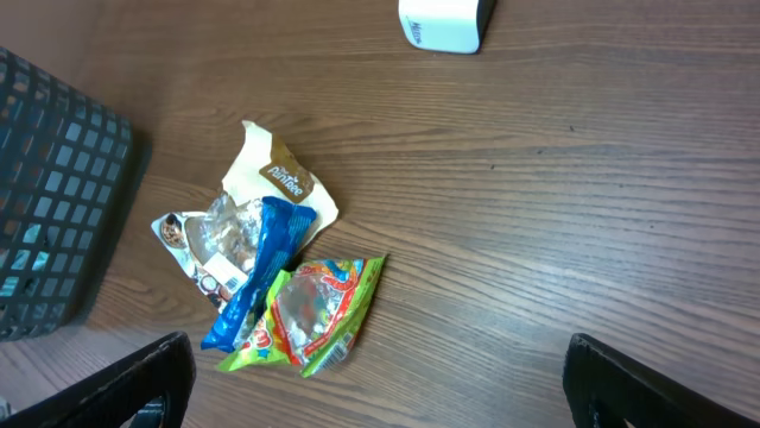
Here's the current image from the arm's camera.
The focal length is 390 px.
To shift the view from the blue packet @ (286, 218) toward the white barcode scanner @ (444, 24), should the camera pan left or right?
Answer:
right
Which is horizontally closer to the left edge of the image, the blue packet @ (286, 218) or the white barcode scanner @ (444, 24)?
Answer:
the blue packet
